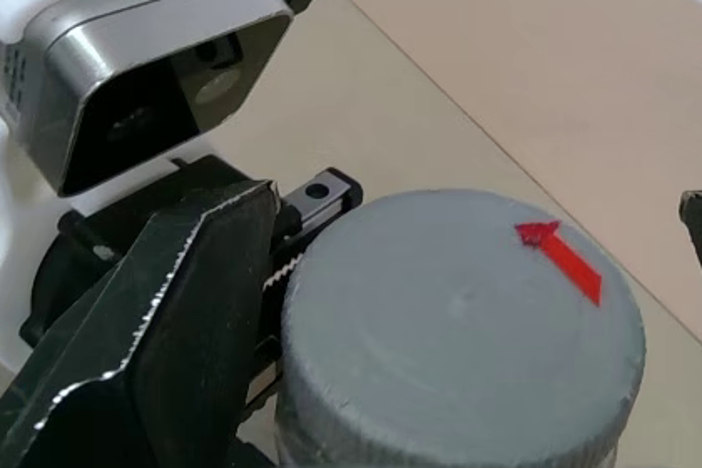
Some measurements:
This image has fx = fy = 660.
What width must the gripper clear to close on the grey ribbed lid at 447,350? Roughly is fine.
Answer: 5 cm.
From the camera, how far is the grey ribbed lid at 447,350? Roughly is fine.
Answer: 8 cm.
